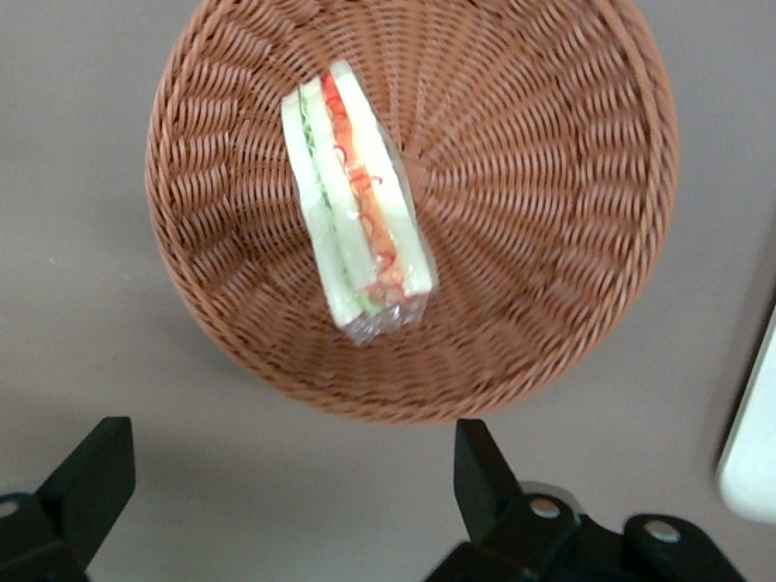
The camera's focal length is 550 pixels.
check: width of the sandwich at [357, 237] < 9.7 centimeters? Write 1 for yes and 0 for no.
1
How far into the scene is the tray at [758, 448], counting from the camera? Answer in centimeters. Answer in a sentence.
The tray at [758, 448] lies at roughly 38.3 centimeters from the camera.
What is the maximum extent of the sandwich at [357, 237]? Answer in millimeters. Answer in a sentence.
The overall length of the sandwich at [357, 237] works out to 127 millimeters.
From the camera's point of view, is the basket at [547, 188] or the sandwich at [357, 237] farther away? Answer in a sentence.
From the camera's viewpoint, the farther of the sandwich at [357, 237] and the basket at [547, 188] is the basket.
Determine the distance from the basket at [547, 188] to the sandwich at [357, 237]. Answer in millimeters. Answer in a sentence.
The estimated distance from the sandwich at [357, 237] to the basket at [547, 188] is 156 millimeters.
